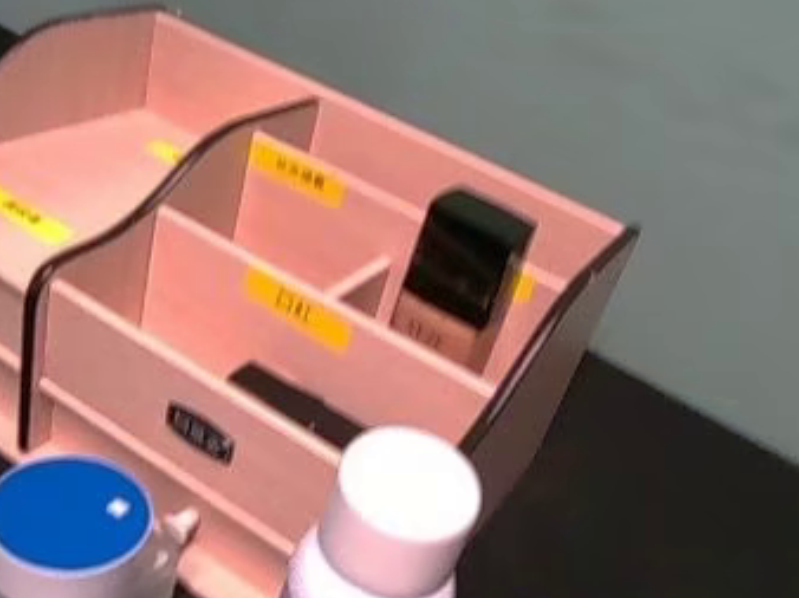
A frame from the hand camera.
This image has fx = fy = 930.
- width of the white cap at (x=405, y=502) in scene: 31 millimeters
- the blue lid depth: 302 millimeters
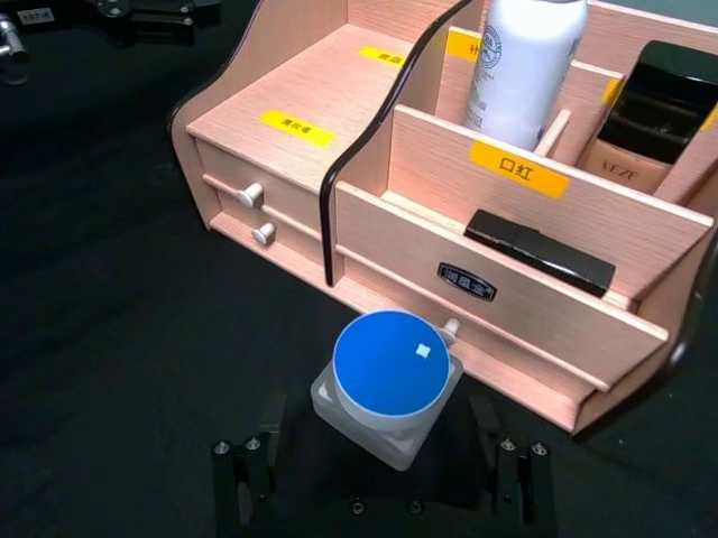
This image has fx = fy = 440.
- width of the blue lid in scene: 52 millimeters
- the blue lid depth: 203 millimeters
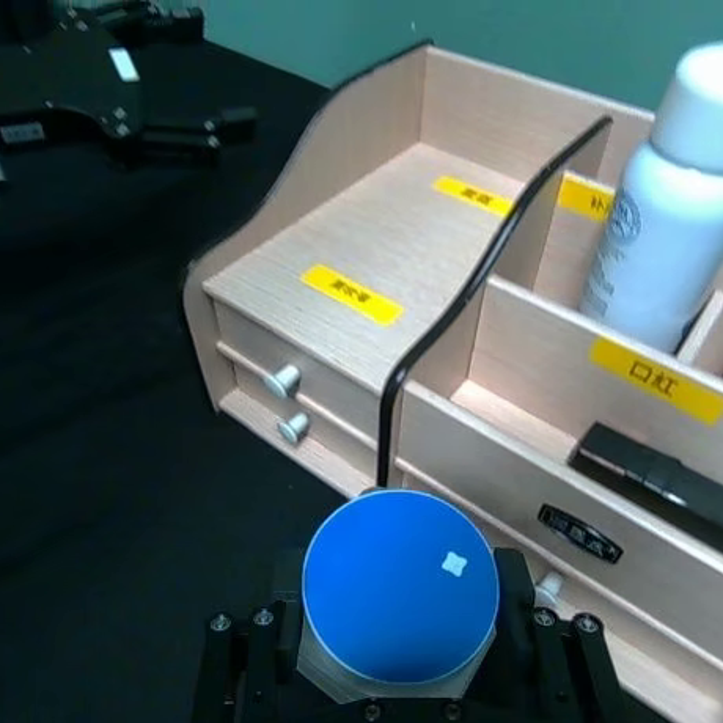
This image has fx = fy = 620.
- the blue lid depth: 147 millimeters
